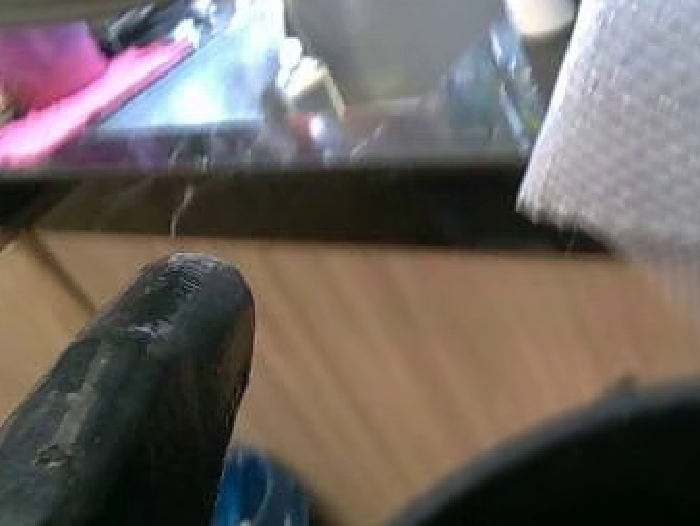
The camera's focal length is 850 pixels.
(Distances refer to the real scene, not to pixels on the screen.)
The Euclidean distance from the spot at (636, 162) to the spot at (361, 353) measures 599 mm.
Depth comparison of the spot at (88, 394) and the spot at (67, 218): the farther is the spot at (67, 218).
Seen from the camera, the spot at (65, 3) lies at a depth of 199 mm.
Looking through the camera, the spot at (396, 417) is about 894 mm away.
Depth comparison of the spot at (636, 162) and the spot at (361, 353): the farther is the spot at (361, 353).
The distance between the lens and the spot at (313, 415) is 963 mm.
